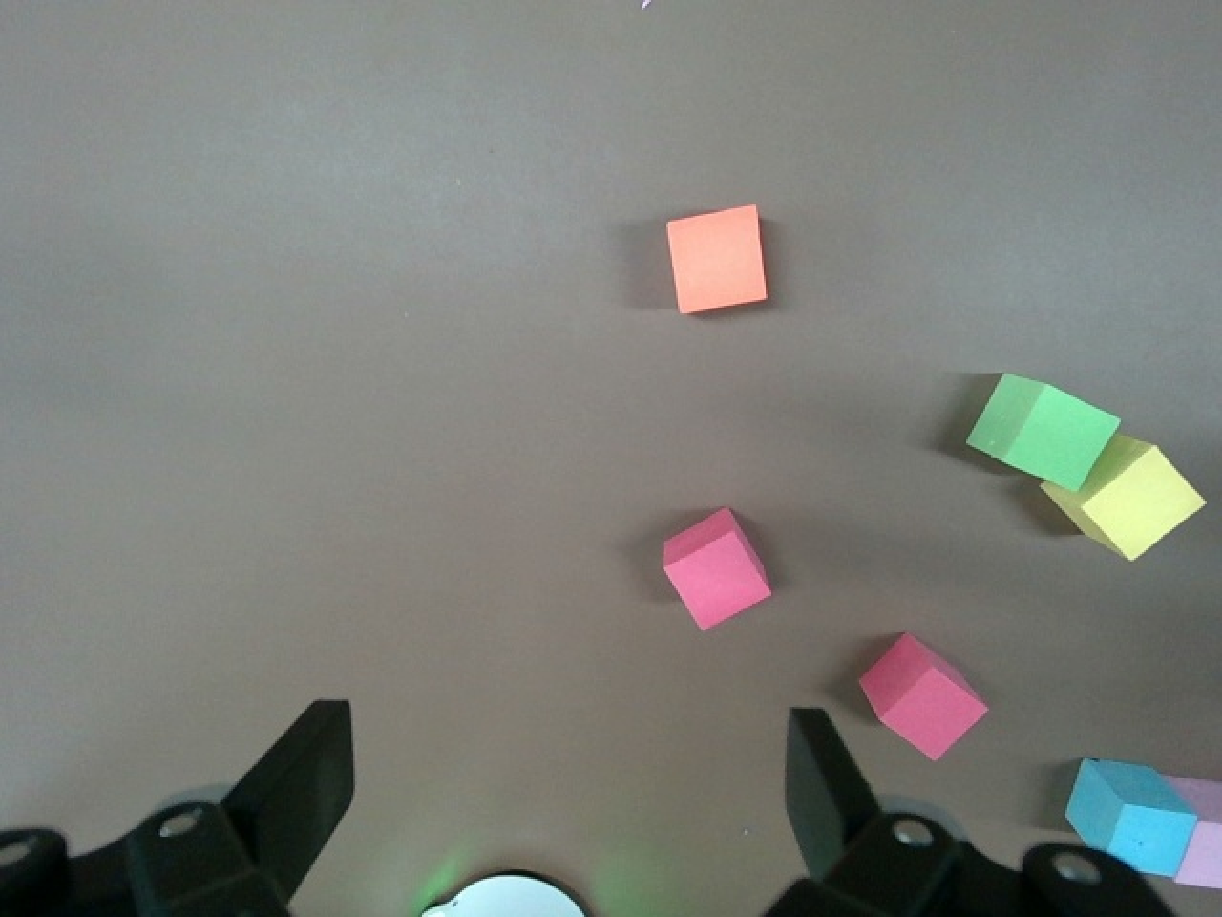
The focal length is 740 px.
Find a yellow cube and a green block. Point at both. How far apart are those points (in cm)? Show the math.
Yellow cube: at (1135, 497), depth ~ 51.9 cm
Green block: at (1033, 428), depth ~ 51.2 cm
Difference in the image plane ~ 9.0 cm
Depth difference = 51.9 - 51.2 = 0.7 cm
Distance = sqrt(difference in the image plane**2 + depth difference**2) = sqrt(9.0**2 + 0.7**2) = 9.0 cm
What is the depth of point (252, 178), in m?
0.56
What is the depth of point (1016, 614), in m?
0.61
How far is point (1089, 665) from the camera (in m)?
0.62
